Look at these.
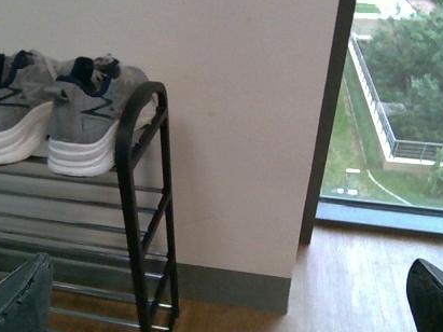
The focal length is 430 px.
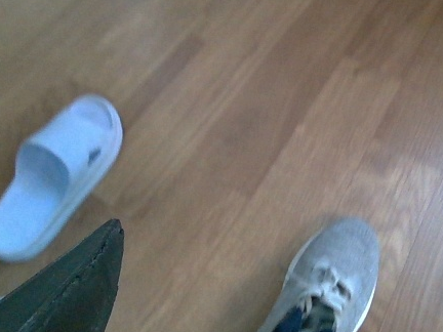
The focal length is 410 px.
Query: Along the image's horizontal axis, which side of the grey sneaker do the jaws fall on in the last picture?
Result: left
